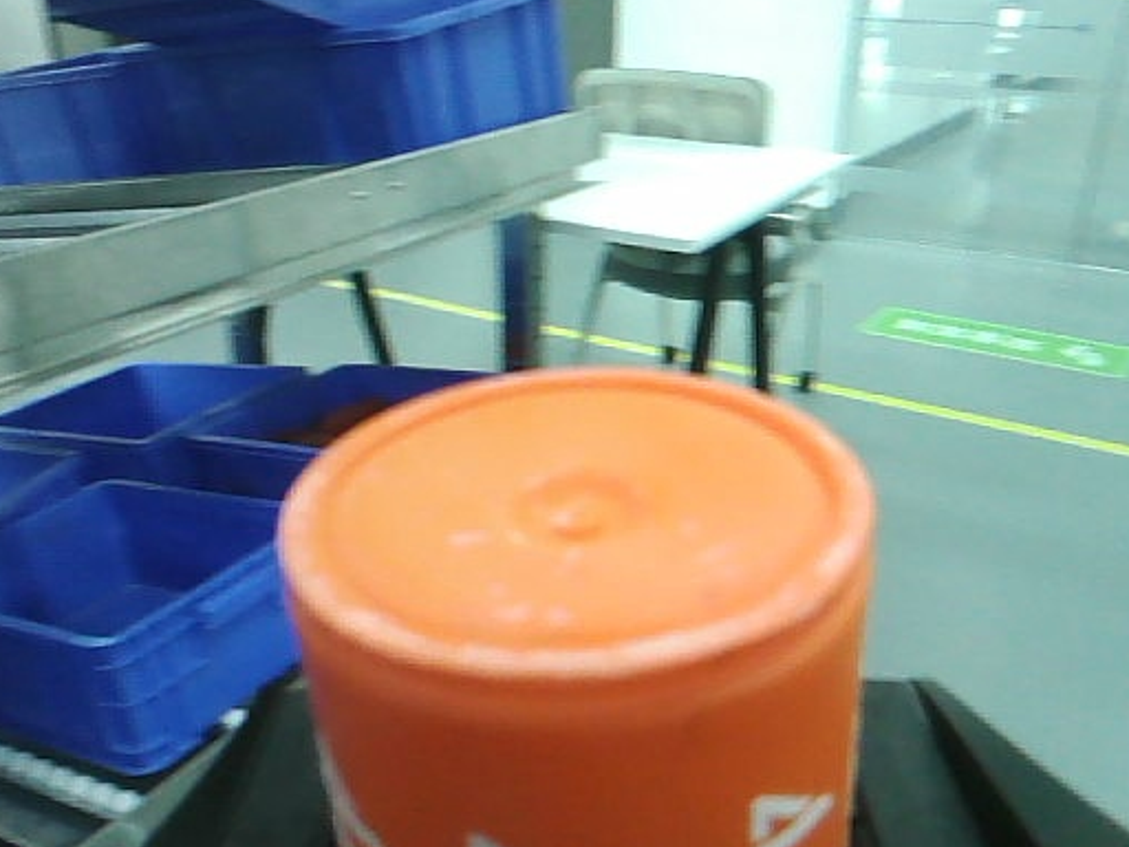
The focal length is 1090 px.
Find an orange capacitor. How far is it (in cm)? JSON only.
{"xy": [583, 627], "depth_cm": 7.2}
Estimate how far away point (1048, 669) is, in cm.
237.8
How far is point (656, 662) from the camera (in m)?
0.070
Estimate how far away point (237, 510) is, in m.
1.265
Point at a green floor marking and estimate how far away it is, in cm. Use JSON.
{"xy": [1002, 342], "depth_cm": 420.7}
